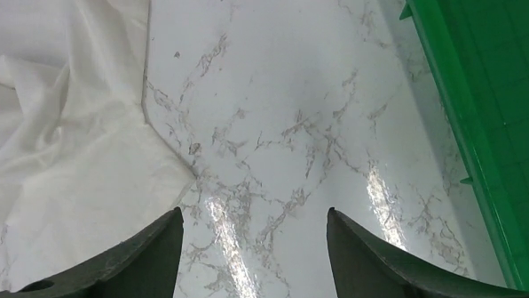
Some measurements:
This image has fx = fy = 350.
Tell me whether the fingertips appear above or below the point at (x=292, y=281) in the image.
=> The fingertips appear above the point at (x=292, y=281) in the image.
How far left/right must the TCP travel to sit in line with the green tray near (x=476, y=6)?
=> About 0.159 m right, I think.
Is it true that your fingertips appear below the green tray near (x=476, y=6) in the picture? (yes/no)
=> Yes.
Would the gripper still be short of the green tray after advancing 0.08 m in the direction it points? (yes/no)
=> yes
